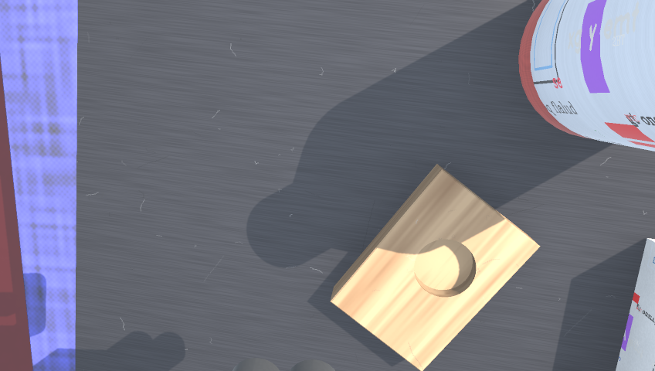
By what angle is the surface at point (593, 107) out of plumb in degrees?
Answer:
About 0°
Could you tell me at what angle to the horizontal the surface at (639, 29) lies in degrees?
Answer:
About 90°
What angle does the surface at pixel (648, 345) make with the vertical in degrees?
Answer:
About 0°
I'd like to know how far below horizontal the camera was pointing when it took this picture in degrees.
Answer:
About 78°
